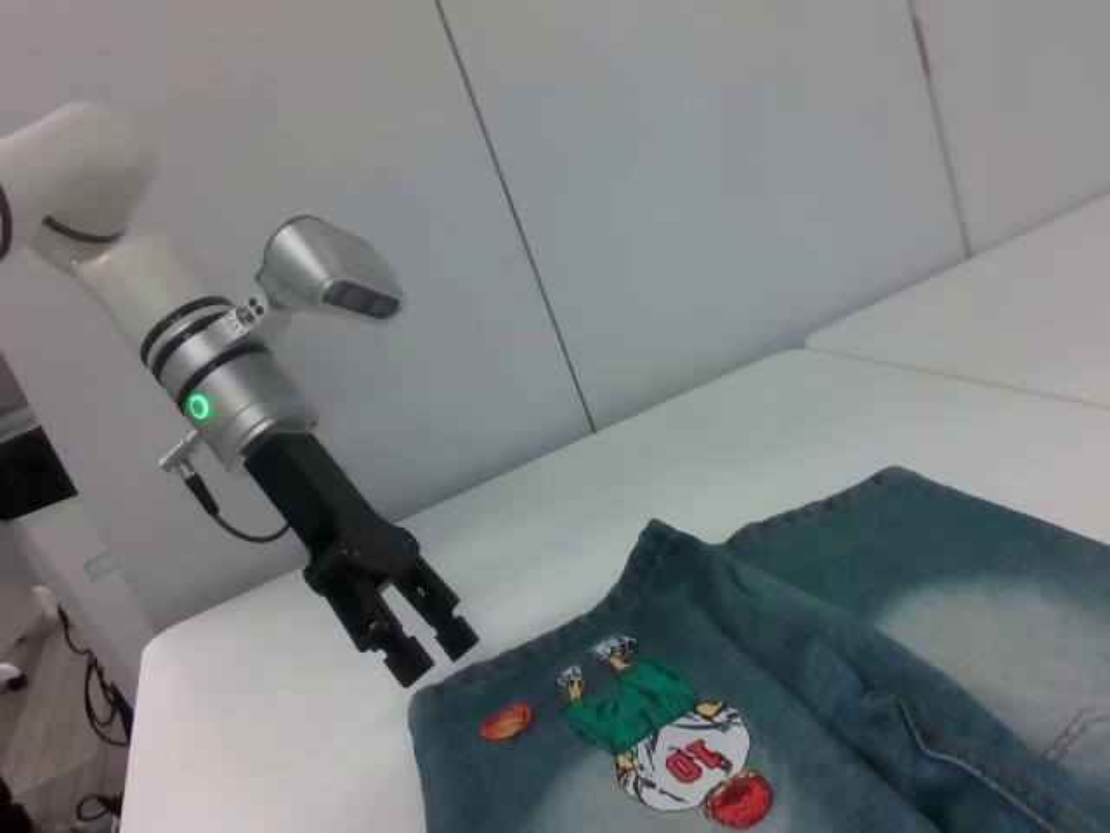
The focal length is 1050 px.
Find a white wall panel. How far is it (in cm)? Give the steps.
Location: (694, 209)
Edges: (521, 214), (921, 71)
Apparent span = sqrt((921 - 521)^2 + (214 - 71)^2) = 425 px
Real span: about 36.6 cm
Depth = focal length * real span / apparent span = 1050 * 36.6 / 425 = 90.4 cm
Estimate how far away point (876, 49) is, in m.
0.882
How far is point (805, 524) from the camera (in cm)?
59.7
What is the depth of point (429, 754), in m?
0.517
